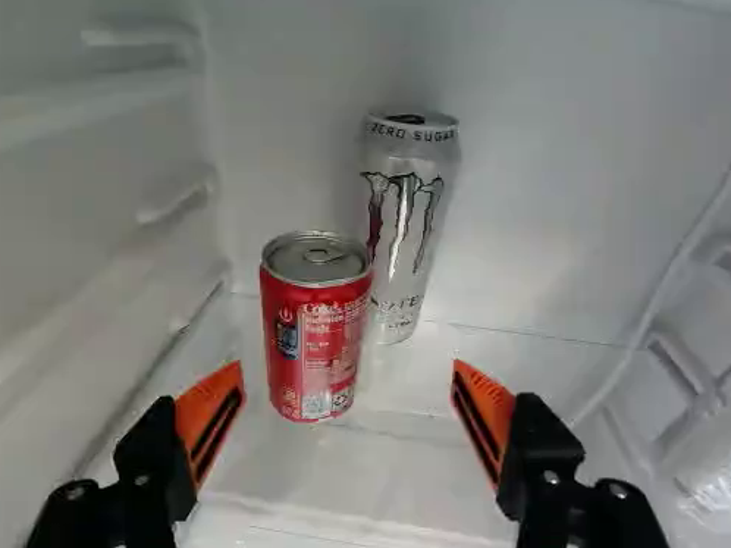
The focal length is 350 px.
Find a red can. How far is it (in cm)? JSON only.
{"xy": [317, 326], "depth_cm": 16.4}
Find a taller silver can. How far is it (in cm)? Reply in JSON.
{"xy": [404, 224], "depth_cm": 20.4}
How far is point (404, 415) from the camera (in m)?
0.41
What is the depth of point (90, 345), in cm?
18.0
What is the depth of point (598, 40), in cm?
19.7
